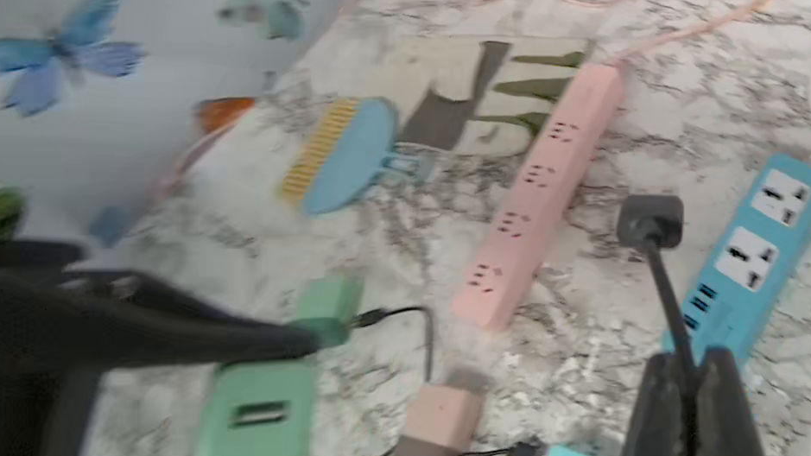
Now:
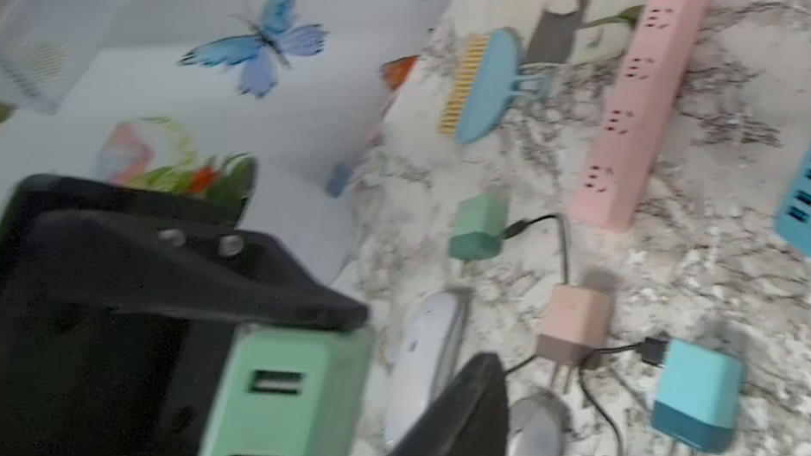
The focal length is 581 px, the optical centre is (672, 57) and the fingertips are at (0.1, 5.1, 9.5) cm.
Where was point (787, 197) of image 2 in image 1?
[672, 319]
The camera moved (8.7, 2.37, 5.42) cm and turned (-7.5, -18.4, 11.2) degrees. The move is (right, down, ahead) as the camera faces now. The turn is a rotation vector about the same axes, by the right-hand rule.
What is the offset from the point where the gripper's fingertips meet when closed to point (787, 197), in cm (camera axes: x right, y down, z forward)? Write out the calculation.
Same point in image 1: (672, 319)
Lens distortion: small
Corrected for the turn = (672, 319) rotated by (7.5, 18.4, -11.2) degrees = (905, 222)
Disparity in x = 905 − 787 = 118 px
Pixels from centre = 905 − 672 = 233 px
Depth = (focal length × move right − pixels from centre × move ahead) / disparity = (581 × 8.7 − 233 × 5.42) / 118 = (5054.7 − 1262.86) / 118 = 3791.84 / 118 = 32.1 cm
Right of the camera ≈ 6.3 cm
Down from the camera ≈ 7.2 cm
From the fingertips = (right, down, depth) − fingertips = (6.3, 7.2, 32.1) − (0.1, 5.1, 9.5) = (6.2, 2.1, 22.6) cm
Between the fingers? no
